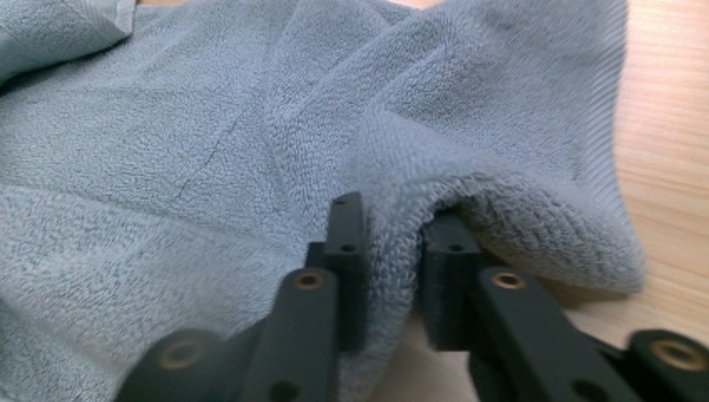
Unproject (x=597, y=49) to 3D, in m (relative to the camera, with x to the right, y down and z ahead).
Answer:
(0.127, -0.078, 0.187)

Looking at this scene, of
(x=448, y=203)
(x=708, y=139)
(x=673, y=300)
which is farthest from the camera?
(x=708, y=139)

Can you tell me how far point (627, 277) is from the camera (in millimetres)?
108

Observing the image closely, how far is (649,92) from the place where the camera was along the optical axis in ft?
0.645

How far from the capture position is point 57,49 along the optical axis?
278mm

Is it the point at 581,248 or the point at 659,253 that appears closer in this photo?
the point at 581,248

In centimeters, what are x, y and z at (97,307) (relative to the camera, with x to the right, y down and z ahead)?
(-9.6, 4.0, 13.5)

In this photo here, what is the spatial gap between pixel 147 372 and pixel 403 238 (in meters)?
0.059

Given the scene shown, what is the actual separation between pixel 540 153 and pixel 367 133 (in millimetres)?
81

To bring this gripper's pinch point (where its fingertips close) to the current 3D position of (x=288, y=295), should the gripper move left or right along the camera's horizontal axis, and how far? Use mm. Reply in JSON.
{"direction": "left", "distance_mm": 21}

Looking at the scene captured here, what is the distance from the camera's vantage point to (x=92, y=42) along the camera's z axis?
285 mm

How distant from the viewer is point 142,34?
0.959 ft

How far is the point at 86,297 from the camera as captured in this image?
0.463 feet

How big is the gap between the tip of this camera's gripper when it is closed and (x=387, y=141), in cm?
3.5

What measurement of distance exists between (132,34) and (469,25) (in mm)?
269

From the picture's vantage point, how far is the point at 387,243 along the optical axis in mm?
91

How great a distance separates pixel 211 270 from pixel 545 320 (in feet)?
0.434

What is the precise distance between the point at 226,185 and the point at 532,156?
0.153 m

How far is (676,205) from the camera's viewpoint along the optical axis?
0.161 metres

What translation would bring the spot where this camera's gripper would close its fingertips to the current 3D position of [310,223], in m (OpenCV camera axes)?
(-0.029, 0.004, 0.053)

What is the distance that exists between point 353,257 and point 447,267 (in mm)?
19

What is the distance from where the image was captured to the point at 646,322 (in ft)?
0.449

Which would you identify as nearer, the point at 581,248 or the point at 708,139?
the point at 581,248

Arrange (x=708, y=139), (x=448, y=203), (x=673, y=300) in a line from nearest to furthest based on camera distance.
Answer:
(x=448, y=203)
(x=673, y=300)
(x=708, y=139)

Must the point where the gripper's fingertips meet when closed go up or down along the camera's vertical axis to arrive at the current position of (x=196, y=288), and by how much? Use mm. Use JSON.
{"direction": "down", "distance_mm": 28}

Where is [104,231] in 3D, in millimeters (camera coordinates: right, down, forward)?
(-125, 16, 180)

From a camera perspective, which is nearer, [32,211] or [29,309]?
[29,309]
